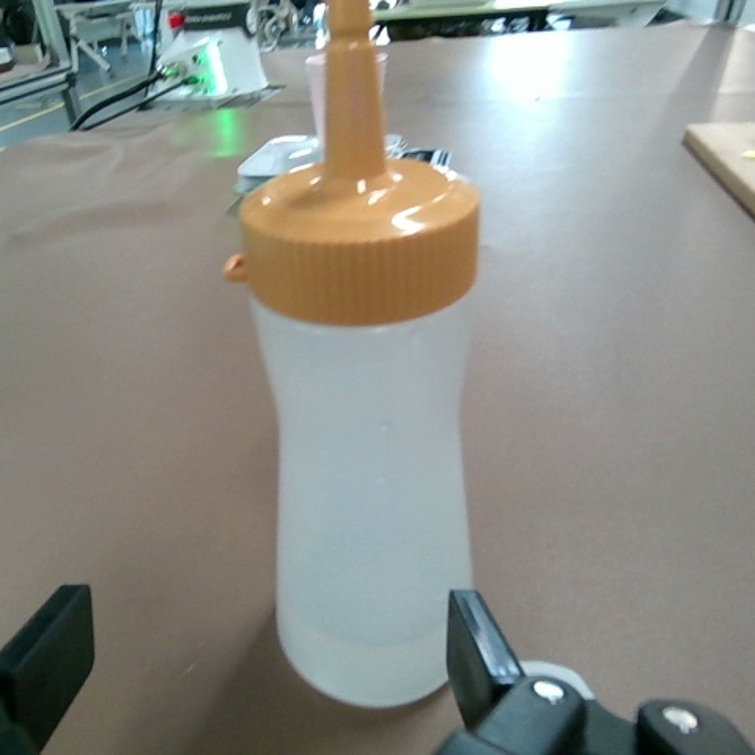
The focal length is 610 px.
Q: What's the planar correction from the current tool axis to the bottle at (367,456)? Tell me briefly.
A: You'd go 2.3 centimeters to the right and 4.4 centimeters up.
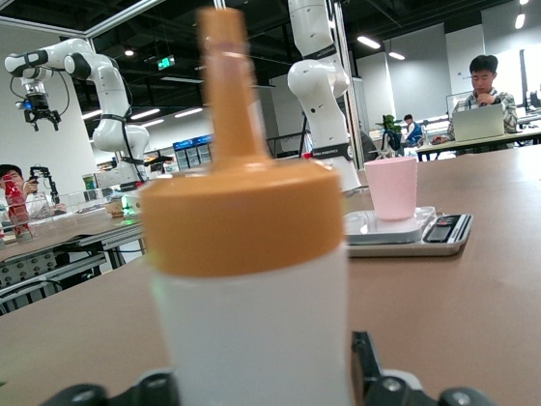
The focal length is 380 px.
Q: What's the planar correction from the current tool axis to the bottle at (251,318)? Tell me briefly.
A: You'd go 0.5 centimeters to the left and 4.1 centimeters up.
